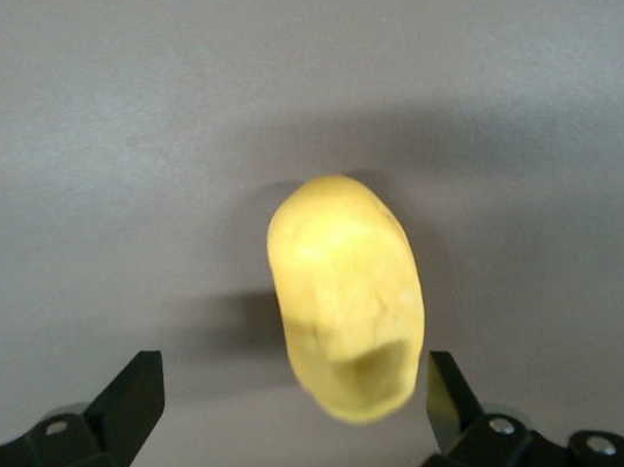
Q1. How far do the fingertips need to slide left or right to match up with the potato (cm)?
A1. 1.6 cm right

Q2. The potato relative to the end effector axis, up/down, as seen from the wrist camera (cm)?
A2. 4.7 cm up

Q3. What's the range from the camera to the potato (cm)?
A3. 14.5 cm

